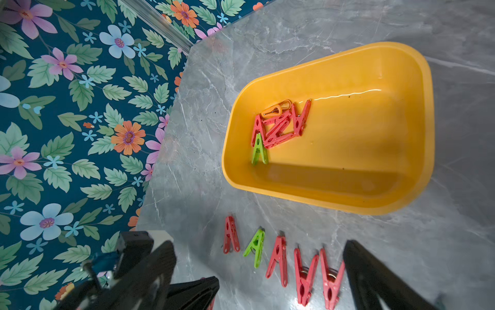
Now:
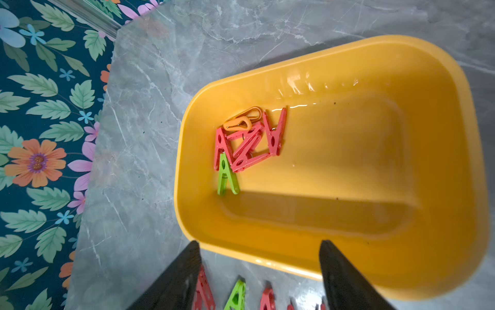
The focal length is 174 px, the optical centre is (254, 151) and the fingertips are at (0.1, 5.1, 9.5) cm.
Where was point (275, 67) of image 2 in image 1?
[301, 66]
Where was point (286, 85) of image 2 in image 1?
[310, 81]
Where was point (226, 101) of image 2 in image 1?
[265, 95]
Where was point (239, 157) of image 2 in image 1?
[270, 136]
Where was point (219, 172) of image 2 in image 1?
[254, 147]
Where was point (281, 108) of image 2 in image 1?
[306, 100]
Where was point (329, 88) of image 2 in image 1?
[344, 84]
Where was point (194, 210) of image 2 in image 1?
[235, 171]
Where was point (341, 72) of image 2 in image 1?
[352, 71]
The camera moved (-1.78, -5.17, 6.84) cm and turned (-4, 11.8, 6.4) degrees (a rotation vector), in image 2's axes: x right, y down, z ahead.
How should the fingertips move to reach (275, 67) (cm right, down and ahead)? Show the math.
Match in image 1: (301, 66)
Lens distortion: small
With the camera's turn undone = (301, 66) rotated by (4, -11.8, -6.4) degrees = (255, 50)
Parallax in x = 255 - 275 = -20 px
Pixels from centre = 255 - 254 = 1 px
Depth = (focal length * move right - pixels from centre * move ahead) / parallax = (174 * (-1.78) - 1 * 6.84) / (-20) = (-309.72 - 6.84) / (-20) = -316.56 / (-20) = 15.8 cm
Right of the camera ~ 1.9 cm
Down from the camera ~ -7.1 cm
Offset = (right, down, depth) - fingertips = (1.9, -7.1, 15.8) - (0.1, 5.1, 9.5) = (1.8, -12.2, 6.3) cm
Is that point where the fingertips would close? no
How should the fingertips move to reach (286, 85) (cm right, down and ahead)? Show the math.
Match in image 1: (310, 81)
Lens distortion: small
With the camera's turn undone = (310, 81) rotated by (4, -11.8, -6.4) degrees = (265, 66)
Parallax in x = 265 - 286 = -21 px
Pixels from centre = 265 - 254 = 11 px
Depth = (focal length * move right - pixels from centre * move ahead) / parallax = (174 * (-1.78) - 11 * 6.84) / (-21) = (-309.72 - 75.24) / (-21) = -384.96 / (-21) = 18.3 cm
Right of the camera ~ 3.3 cm
Down from the camera ~ -6.5 cm
Offset = (right, down, depth) - fingertips = (3.3, -6.5, 18.3) - (0.1, 5.1, 9.5) = (3.2, -11.6, 8.8) cm
Is that point where the fingertips would close? no
